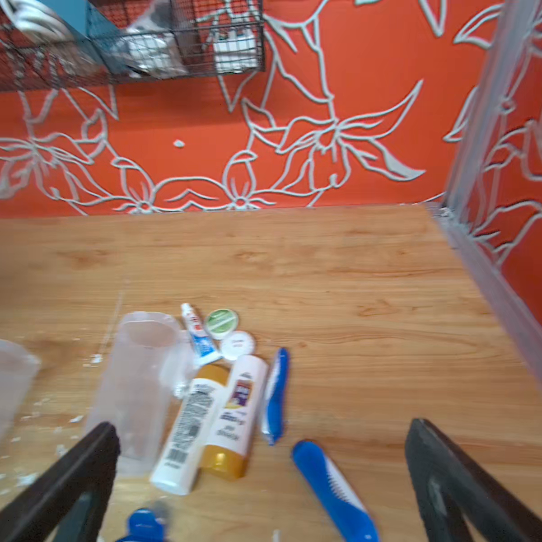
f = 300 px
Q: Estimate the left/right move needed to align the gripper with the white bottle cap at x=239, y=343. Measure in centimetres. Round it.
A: left: 4 centimetres
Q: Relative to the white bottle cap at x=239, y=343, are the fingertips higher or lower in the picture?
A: lower
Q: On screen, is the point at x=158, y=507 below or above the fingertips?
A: below
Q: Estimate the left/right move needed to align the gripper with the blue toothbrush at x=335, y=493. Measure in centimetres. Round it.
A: right: 6 centimetres
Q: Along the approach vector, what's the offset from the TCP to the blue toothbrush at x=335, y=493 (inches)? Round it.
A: about 4 inches
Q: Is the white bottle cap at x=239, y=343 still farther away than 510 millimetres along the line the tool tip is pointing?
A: no
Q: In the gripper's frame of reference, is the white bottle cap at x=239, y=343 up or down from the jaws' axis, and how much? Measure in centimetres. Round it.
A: down: 18 centimetres
